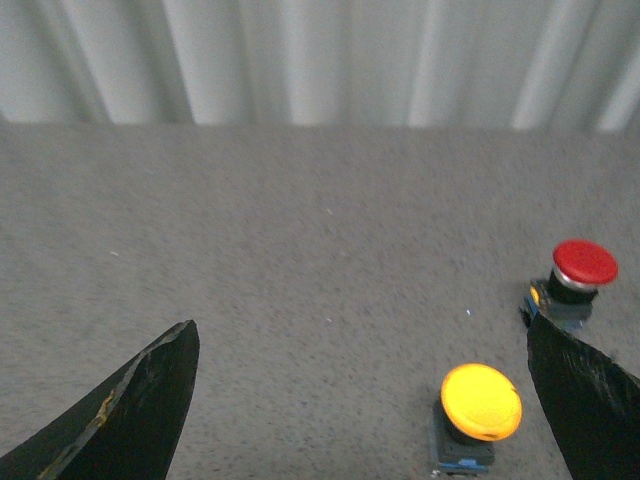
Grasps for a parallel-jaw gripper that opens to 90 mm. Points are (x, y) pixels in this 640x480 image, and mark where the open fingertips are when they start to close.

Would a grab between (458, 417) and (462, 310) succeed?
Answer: No

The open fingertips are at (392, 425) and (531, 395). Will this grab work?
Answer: Yes

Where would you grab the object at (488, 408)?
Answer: [[419, 390], [524, 458]]

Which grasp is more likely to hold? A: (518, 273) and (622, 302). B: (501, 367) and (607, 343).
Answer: A

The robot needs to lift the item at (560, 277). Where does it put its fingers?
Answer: [[525, 269], [614, 312]]

